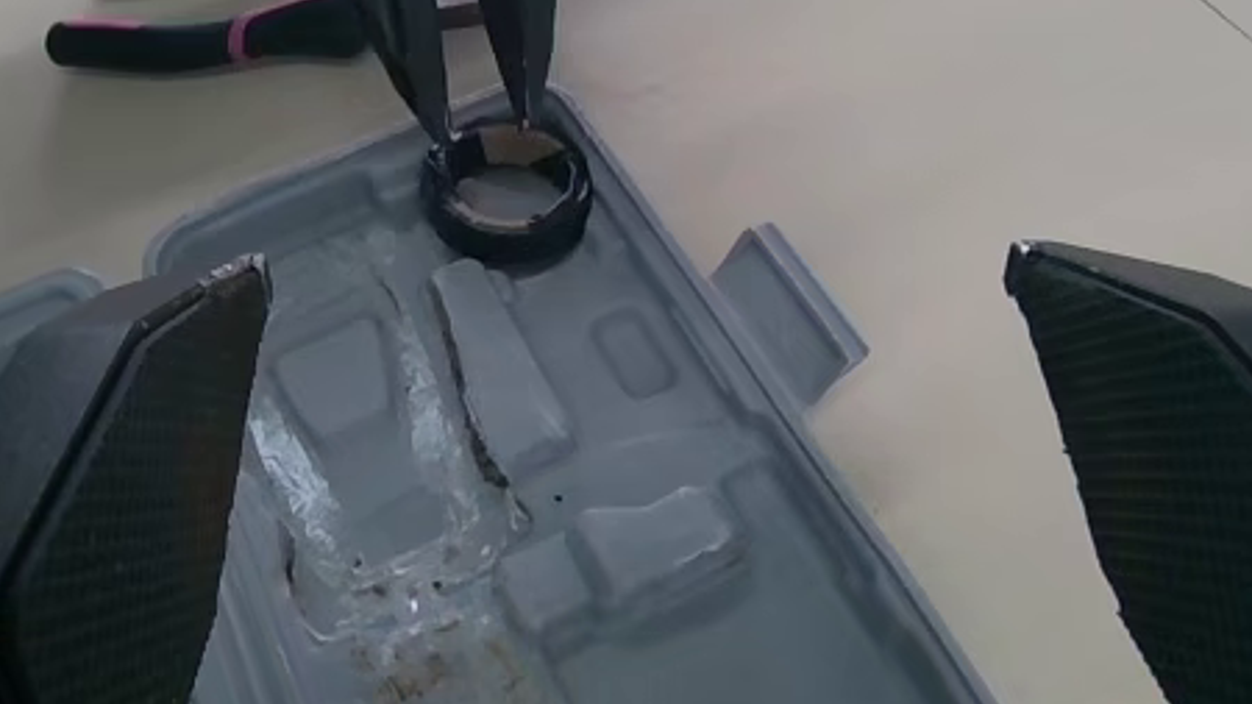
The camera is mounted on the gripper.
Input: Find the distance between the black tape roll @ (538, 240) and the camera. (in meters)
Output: roughly 0.275 m
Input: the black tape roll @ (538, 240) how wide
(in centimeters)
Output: roughly 4.3 cm
